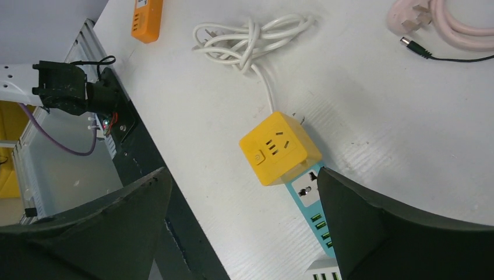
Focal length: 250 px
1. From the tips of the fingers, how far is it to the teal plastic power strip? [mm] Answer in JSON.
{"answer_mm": 167}
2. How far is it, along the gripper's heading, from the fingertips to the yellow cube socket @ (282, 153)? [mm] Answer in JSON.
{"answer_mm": 71}
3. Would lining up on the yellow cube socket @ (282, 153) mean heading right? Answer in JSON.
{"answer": true}
